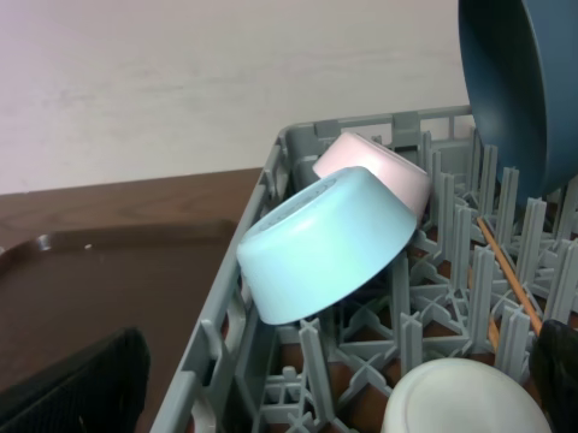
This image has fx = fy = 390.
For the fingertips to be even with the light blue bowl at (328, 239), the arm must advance 4 inches.
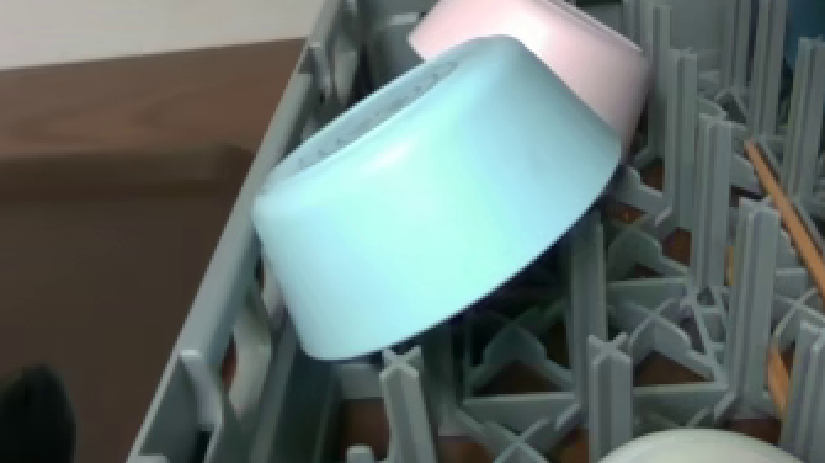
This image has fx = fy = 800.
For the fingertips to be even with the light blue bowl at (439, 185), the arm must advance 4 inches.
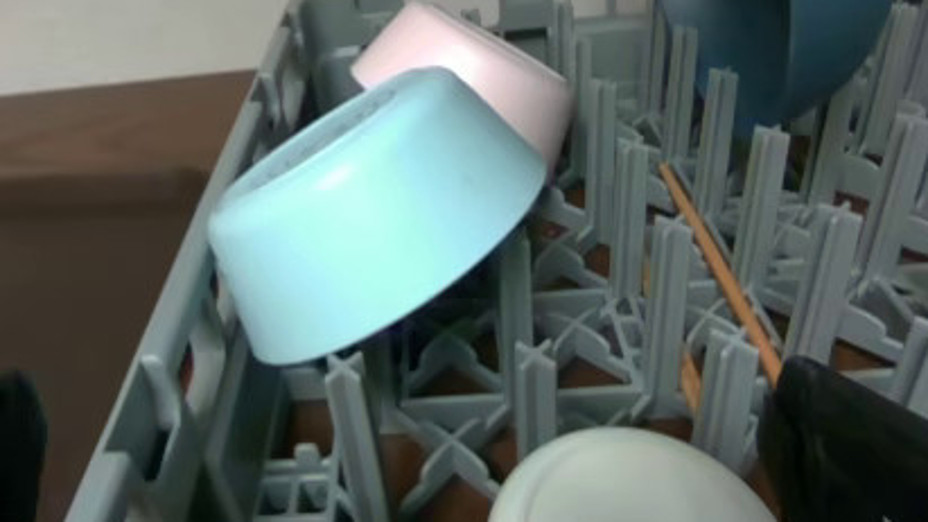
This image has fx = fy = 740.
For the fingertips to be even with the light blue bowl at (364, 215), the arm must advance 4 inches.
